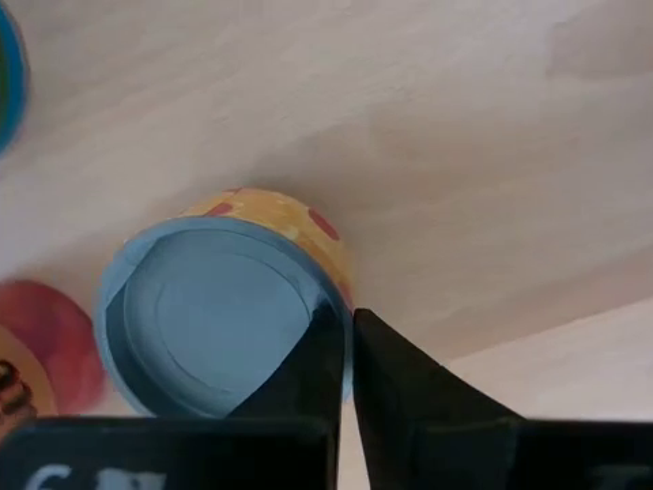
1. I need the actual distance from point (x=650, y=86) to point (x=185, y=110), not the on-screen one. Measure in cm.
Approx. 13.5 centimetres
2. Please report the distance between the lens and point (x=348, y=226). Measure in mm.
Approx. 142 millimetres
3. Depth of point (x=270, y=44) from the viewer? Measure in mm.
Approx. 131 millimetres
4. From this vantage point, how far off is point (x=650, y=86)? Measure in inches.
Approx. 5.0 inches
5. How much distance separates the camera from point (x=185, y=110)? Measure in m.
Approx. 0.138 metres
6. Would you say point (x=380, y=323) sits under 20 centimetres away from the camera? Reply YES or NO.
YES
